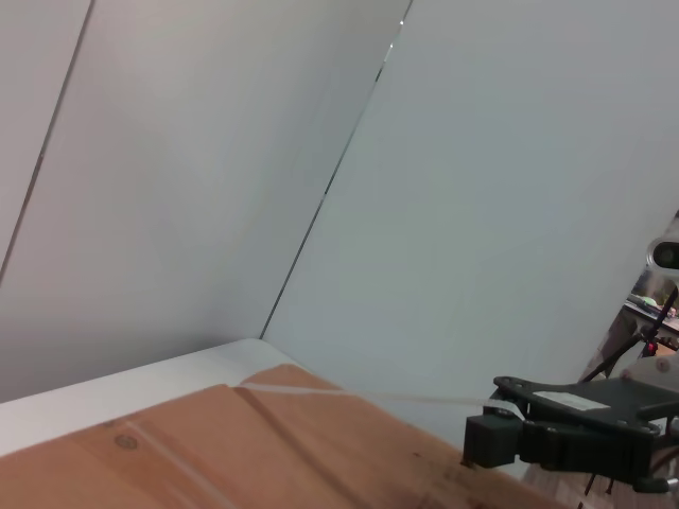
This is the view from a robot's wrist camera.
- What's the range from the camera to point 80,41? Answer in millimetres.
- Roughly 550 mm.
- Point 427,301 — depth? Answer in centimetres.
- Roughly 84.0 cm.
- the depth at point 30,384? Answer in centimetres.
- Roughly 69.1 cm.
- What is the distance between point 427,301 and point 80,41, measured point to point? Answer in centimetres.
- Roughly 50.4 cm.
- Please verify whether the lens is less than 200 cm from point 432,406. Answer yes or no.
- Yes.
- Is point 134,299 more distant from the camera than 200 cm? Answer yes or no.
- No.
